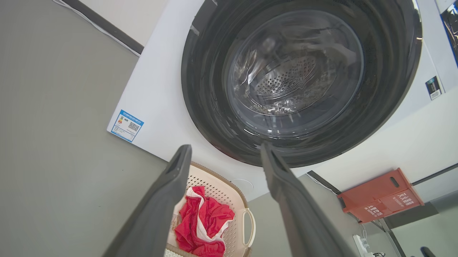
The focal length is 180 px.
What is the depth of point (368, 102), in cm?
41.0
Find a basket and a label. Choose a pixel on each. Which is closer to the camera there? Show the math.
Basket: pixel (222, 190), depth ≈ 60.9 cm
Label: pixel (127, 125), depth ≈ 55.2 cm
Comparison: 55.2 < 60.9
Closer: label
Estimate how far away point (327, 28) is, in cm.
34.2
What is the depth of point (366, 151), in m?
1.396
